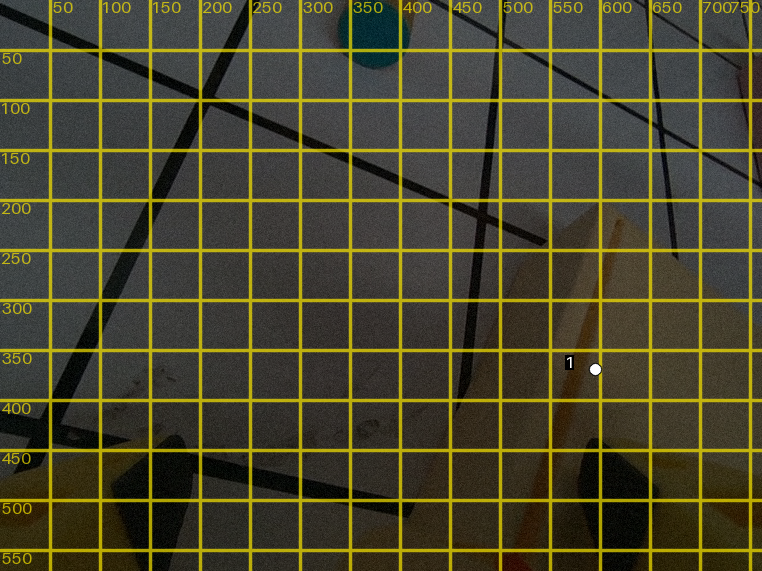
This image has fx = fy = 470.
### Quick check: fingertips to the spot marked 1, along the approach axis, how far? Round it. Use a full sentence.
Moving straight along its axis, the tool tip reaches the level of the spot marked 1 after 2 cm.

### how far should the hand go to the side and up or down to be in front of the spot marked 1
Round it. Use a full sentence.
The sideways and vertical offset from the gripper's axis to the spot marked 1 is 5 cm right and 1 cm up.

